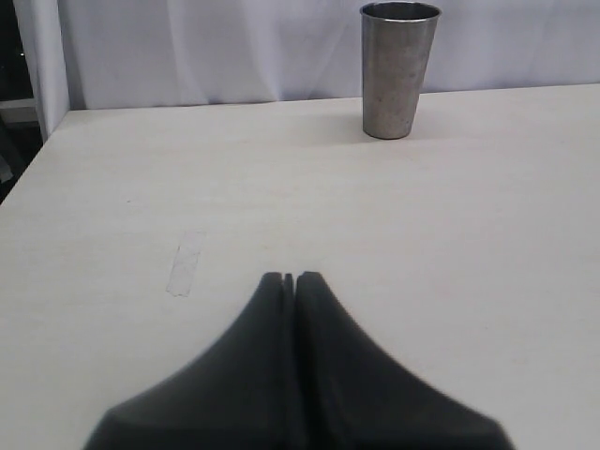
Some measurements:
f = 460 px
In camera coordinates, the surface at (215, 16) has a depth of 23.3 in.
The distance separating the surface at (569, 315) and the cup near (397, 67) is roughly 11.7 in.
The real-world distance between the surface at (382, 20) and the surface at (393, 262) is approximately 10.2 in.
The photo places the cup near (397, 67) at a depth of 19.8 in.
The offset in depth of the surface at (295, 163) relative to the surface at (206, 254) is 5.0 in.
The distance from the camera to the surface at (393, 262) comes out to 14.9 in.
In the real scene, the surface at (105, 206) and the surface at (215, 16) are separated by 11.5 in, point to point.
